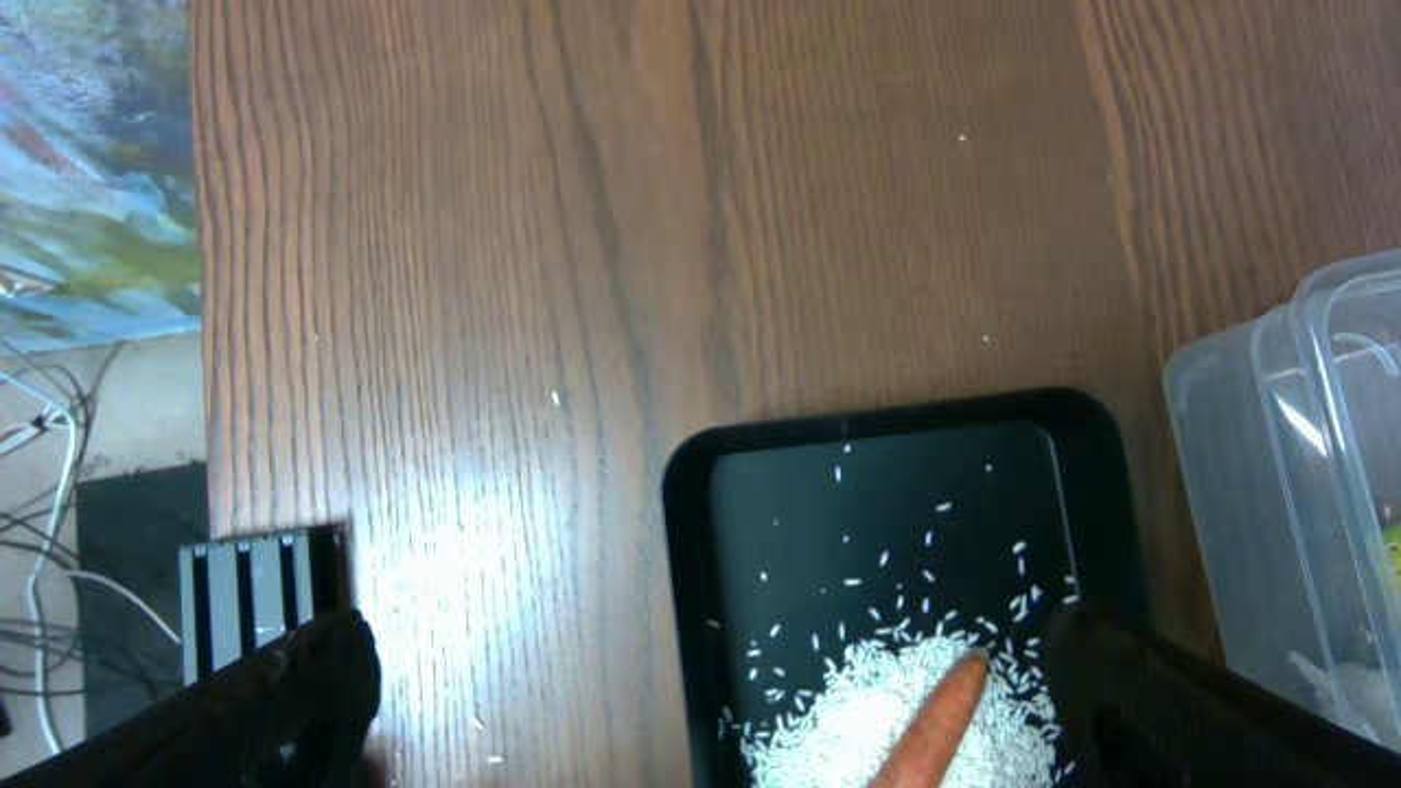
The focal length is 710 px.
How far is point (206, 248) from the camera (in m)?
0.348
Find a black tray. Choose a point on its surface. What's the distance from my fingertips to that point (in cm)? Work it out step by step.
Where the fingertips would meet: pixel (699, 646), depth ~ 9.5 cm
Black tray: pixel (1014, 456), depth ~ 32.2 cm
Ahead = object depth - fingertip depth = 32.2 - 9.5 = 22.7 cm
Right of the fingertips ~ 14.0 cm
Down from the fingertips ~ -0.6 cm
Total distance = sqrt(ahead**2 + right**2 + down**2) = sqrt(22.7**2 + 14.0**2 + (-0.6)**2) = 26.7 cm
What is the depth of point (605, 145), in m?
0.347
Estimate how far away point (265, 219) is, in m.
0.349
